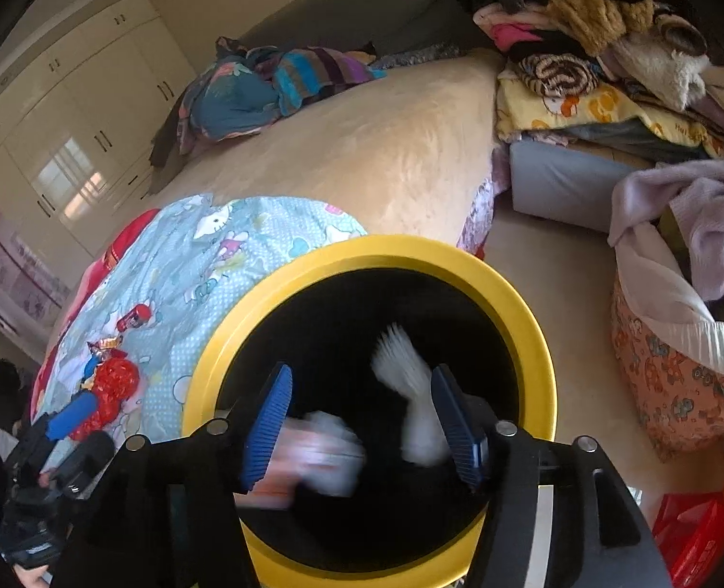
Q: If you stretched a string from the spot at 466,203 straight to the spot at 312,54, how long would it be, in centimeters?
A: Best guess: 87.4 cm.
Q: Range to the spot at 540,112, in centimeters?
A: Approximately 53.1 cm.
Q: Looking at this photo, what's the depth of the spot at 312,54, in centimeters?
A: It's 84.8 cm away.
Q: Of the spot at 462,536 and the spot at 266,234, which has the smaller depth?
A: The spot at 462,536 is closer to the camera.
